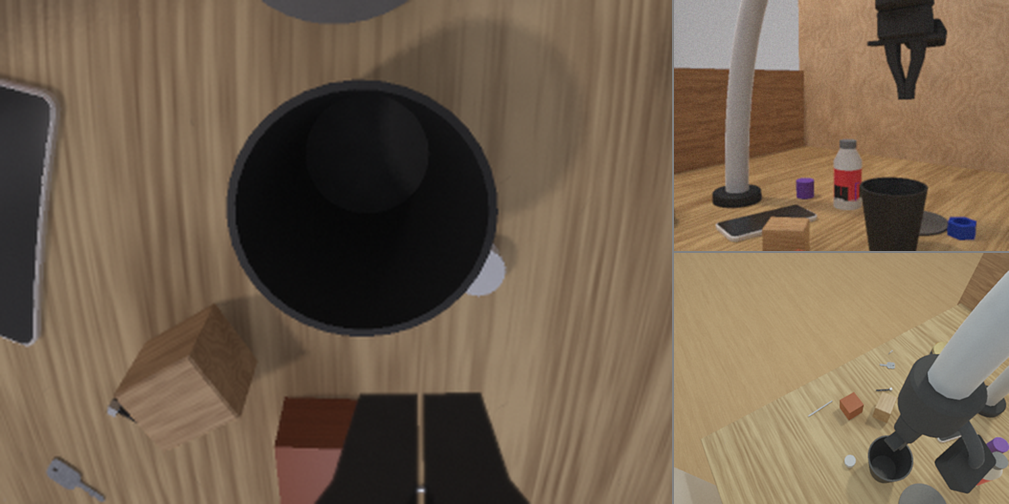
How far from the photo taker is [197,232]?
0.30m

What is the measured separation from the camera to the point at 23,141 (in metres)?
0.28

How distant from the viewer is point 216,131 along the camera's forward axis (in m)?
0.28

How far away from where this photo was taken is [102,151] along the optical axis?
11.34 inches

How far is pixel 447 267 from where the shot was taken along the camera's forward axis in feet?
0.72
